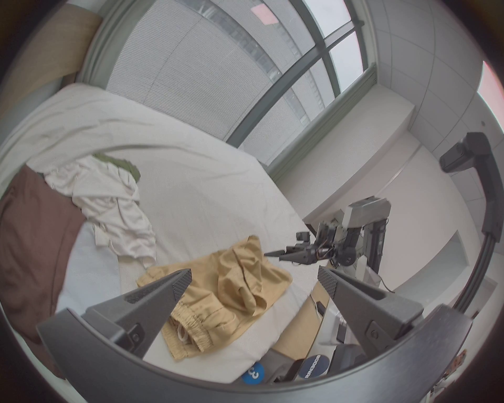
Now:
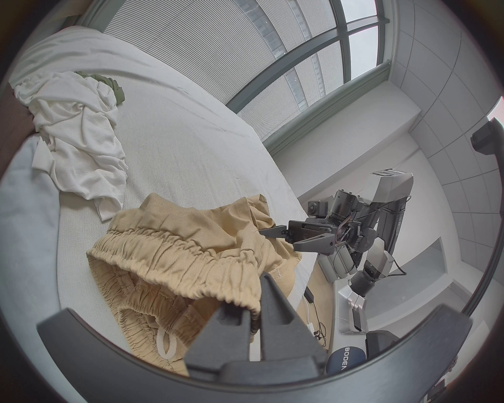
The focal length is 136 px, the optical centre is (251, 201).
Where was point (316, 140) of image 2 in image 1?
[317, 157]
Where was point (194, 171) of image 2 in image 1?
[199, 224]
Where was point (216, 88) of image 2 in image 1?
[216, 127]
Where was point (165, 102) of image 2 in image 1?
[171, 165]
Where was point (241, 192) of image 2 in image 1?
[238, 233]
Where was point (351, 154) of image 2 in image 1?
[353, 166]
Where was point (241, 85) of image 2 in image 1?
[238, 120]
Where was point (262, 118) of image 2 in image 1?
[262, 147]
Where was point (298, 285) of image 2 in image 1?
[291, 303]
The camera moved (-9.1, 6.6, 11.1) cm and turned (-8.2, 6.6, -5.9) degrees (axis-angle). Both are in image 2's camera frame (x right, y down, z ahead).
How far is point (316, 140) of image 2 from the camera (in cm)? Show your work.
In image 1: (317, 157)
Lens distortion: too large to triangulate
Estimated depth ≈ 185.3 cm
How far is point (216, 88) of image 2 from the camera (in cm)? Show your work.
In image 1: (216, 127)
Lens distortion: too large to triangulate
Estimated depth ≈ 102.7 cm
